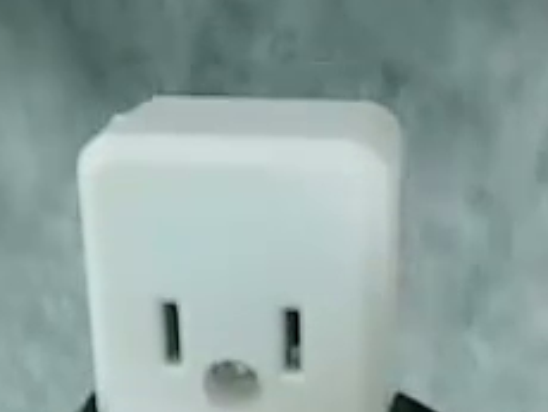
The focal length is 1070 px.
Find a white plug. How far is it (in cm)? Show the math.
Pixel: (237, 217)
Opposite edges: (96, 360), (391, 360)
Span in the image = 391 − 96 = 295 px
Physical span ≈ 3.0 cm
Depth = focal length × physical span ÷ span in the image = 1070 × 3.0 ÷ 295 = 10.9 cm
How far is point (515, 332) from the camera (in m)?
0.170
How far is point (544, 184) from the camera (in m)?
0.160
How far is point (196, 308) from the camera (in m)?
0.106
